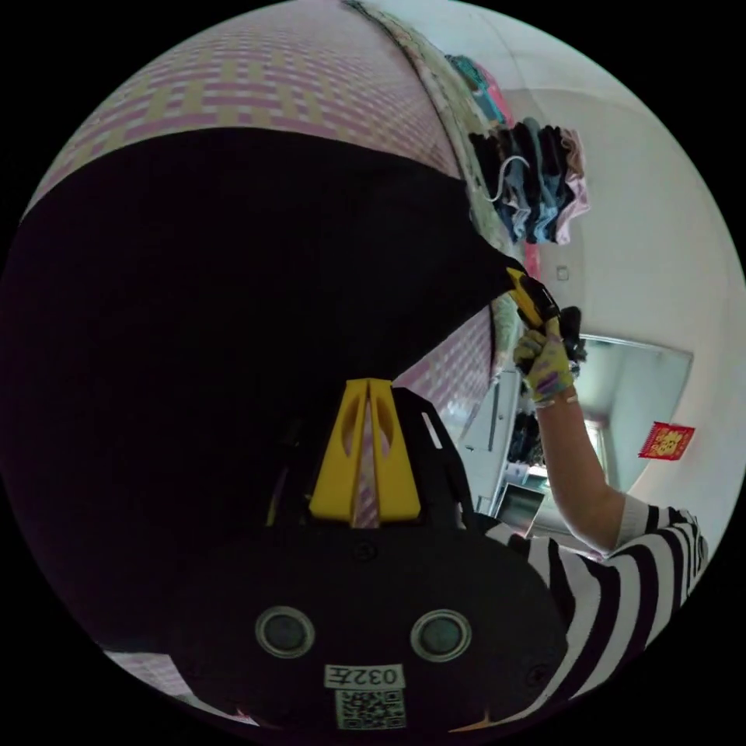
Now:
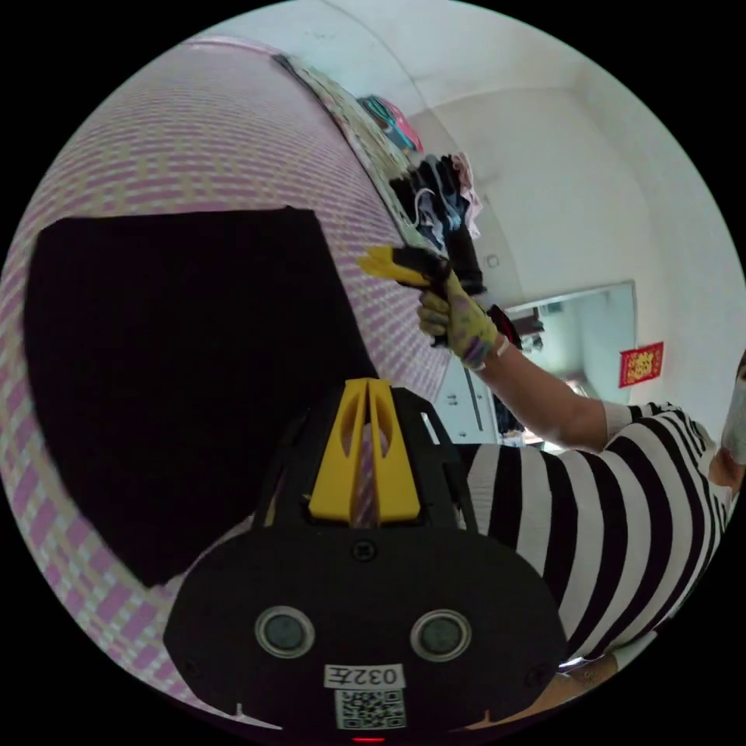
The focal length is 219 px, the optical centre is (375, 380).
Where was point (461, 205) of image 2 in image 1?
[563, 195]
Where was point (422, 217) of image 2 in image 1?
[506, 192]
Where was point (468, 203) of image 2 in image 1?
[572, 195]
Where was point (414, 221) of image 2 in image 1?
[494, 195]
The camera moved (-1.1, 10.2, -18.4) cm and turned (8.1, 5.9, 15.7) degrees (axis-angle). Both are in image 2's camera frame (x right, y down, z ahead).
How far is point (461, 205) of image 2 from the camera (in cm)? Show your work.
Match in image 1: (563, 195)
Lens distortion: too large to triangulate
Depth by eye ~ 58.6 cm
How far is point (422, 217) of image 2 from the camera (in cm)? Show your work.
Match in image 1: (506, 192)
Lens distortion: too large to triangulate
Depth by eye ~ 64.0 cm
